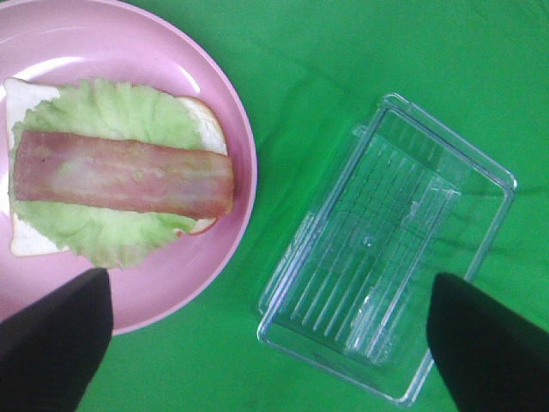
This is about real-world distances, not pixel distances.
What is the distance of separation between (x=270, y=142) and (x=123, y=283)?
0.144 meters

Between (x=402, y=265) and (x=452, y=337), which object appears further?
(x=402, y=265)

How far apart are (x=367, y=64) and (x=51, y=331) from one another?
30.8cm

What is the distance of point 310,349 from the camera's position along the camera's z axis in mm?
347

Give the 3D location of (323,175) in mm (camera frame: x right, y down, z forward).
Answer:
(39, -12, 338)

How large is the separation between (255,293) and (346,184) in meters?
0.112

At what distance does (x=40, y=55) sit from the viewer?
0.268 m

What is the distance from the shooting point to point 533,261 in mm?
409

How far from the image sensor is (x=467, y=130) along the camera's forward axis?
1.233 feet

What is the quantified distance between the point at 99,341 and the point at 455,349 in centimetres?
9.0

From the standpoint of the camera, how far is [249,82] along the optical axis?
314 mm

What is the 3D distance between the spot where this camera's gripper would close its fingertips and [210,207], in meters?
0.160

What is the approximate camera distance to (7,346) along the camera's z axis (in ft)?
0.252

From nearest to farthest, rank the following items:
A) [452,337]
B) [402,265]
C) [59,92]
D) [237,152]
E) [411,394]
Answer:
[452,337] < [59,92] < [237,152] < [411,394] < [402,265]

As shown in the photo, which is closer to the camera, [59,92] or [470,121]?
[59,92]

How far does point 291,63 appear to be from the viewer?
32.2cm

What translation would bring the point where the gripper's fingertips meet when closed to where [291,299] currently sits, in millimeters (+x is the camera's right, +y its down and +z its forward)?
(13, 54, 216)

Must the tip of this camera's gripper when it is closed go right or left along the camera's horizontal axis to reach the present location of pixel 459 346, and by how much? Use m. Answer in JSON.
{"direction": "right", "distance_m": 0.045}

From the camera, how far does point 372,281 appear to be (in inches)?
14.10

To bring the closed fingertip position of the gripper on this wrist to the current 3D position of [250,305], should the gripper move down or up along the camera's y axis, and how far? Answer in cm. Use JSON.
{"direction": "down", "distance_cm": 5.6}

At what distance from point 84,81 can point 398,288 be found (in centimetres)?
28.5

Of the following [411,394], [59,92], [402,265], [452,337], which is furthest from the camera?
[402,265]

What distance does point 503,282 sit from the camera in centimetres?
40.0

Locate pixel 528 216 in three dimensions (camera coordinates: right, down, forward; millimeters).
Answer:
(237, 24, 404)

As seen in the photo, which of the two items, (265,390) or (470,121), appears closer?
(265,390)

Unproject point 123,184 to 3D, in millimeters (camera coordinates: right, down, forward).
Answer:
(-93, -4, 264)

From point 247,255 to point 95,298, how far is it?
0.721 feet
